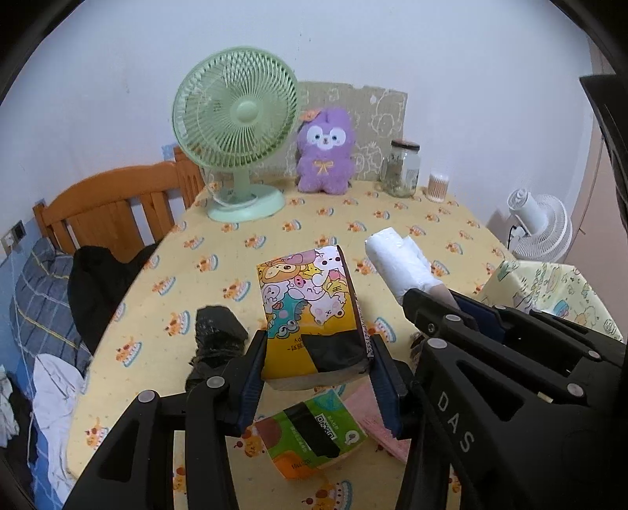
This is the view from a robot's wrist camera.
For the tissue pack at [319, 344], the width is 4.3 cm.
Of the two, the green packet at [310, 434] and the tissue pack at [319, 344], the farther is the green packet.
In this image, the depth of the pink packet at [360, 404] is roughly 19.3 cm.
